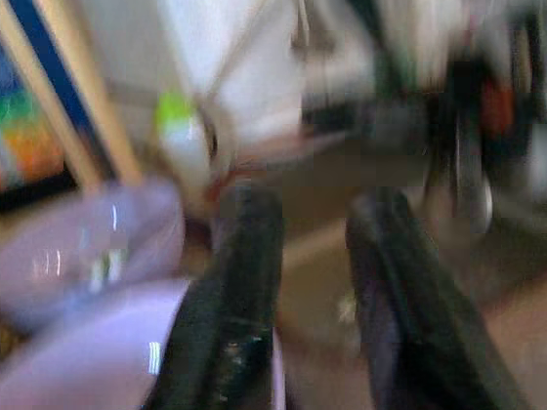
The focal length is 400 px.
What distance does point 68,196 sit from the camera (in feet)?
1.164

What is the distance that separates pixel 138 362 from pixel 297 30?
1.528ft

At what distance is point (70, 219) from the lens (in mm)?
340

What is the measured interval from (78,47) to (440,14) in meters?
0.554

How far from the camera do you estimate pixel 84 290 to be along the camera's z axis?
9.31 inches

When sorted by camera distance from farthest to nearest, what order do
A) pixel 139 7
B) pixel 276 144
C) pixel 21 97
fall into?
pixel 276 144
pixel 139 7
pixel 21 97

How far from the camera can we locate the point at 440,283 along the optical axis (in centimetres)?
6.5

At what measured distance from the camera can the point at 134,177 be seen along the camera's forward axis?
0.388m

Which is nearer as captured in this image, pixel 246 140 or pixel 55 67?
pixel 55 67

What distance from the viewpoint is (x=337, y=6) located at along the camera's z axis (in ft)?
1.812

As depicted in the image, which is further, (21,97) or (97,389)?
(21,97)

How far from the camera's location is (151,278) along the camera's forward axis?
26.7 centimetres

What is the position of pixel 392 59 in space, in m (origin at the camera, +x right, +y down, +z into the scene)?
(0.172, -0.212, 0.560)

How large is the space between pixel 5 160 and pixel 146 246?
15.5 centimetres

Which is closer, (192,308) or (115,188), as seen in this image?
(192,308)

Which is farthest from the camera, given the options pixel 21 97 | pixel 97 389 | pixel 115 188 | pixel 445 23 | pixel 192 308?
pixel 445 23

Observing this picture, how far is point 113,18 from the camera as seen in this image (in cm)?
46.3

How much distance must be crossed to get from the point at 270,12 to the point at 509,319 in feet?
1.521

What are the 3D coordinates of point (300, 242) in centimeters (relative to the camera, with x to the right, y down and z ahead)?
(3.7, 5.3, 54.9)

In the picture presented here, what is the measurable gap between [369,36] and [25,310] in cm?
54.3

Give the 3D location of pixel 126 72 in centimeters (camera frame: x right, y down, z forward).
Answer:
(-18.2, -16.4, 48.7)

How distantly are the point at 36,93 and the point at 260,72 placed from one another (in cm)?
30.4

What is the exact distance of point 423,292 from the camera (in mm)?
63
